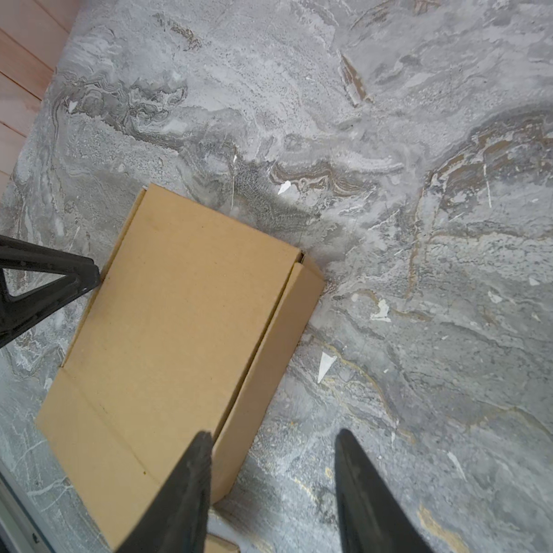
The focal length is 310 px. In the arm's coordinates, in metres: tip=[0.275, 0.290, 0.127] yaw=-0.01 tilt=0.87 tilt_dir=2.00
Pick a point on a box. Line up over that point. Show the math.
Box: at (180, 307)
Where the gripper would land: (352, 407)
Gap right in the picture: about -0.094 m
Gap up in the picture: about 0.059 m
Picture right, in the arm's axes = (cos(yaw), sin(yaw)) = (cos(-0.01), sin(-0.01)) = (1.000, -0.010)
Picture up, in the arm's axes = (-sin(yaw), cos(yaw)) = (0.010, 1.000)
Move = gap right * picture right + gap up * picture up = -0.094 * (1.000, -0.010) + 0.059 * (0.010, 1.000) = (-0.093, 0.060) m
Goal = tip + move = (0.275, 0.290) + (-0.093, 0.060) = (0.182, 0.350) m
Length of the move = sqrt((-0.093)^2 + 0.060^2) = 0.111 m
Lined up before the move (within 0.02 m)? 0.111 >= 0.02, so no
